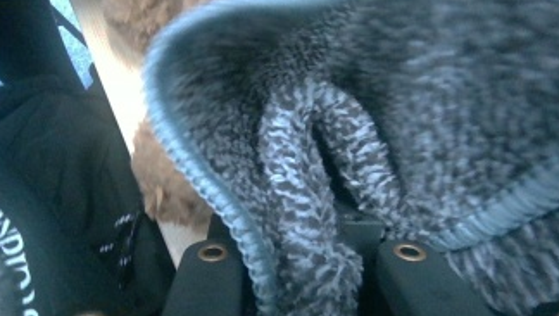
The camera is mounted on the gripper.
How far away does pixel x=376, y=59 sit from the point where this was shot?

9.4 cm

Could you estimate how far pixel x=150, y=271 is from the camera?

17.7 cm

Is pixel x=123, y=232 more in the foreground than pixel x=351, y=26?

Nope

